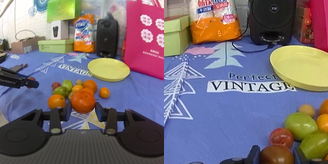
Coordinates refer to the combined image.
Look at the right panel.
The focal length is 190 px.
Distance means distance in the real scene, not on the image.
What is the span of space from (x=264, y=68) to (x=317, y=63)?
142mm

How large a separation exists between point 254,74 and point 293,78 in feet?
0.28

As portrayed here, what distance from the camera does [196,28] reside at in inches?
20.44

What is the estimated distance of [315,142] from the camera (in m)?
0.20

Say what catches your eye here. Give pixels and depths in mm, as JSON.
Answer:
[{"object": "red plum", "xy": [281, 137], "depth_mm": 225}, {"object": "black speaker", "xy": [273, 8], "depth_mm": 486}, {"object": "dark red-brown plum", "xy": [277, 163], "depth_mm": 129}]

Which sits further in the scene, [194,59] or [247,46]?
[247,46]

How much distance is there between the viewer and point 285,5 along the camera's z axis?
1.584 ft

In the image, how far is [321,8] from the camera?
441 millimetres

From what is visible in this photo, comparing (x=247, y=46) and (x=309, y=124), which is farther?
(x=247, y=46)

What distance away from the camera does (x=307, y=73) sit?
40.6cm

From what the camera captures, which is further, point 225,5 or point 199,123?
point 225,5

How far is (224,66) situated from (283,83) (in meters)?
0.14

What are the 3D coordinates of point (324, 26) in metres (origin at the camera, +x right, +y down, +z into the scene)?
(0.197, -0.150, 0.442)

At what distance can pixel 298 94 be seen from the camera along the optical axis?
34.7 cm

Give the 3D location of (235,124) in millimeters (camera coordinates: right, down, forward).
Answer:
(-17, 63, 278)

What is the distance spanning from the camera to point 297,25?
1.899 ft

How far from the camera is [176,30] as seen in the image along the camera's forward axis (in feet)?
1.47

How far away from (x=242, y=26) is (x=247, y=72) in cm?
28.1
